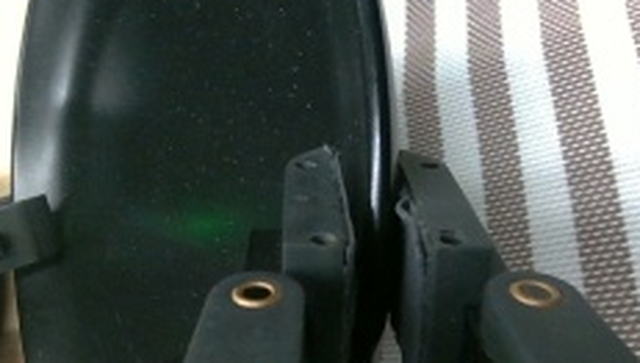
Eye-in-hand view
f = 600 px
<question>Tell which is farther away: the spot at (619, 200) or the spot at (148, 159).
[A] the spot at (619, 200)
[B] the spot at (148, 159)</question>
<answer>B</answer>
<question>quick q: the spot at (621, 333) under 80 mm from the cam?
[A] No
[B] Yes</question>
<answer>A</answer>
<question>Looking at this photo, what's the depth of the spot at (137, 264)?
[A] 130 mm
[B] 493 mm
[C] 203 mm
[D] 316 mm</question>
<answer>C</answer>
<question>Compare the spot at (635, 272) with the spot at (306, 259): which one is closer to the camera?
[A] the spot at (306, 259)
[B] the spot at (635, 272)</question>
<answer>A</answer>
